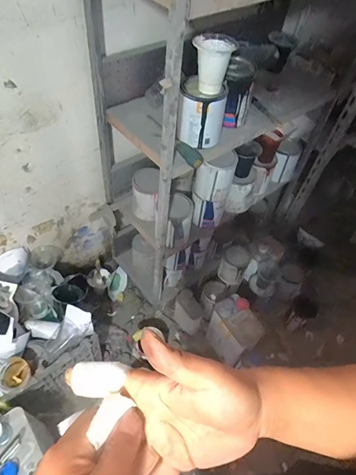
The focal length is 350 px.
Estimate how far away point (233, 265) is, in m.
1.359
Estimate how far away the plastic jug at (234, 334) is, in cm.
126.3
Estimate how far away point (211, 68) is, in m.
0.689
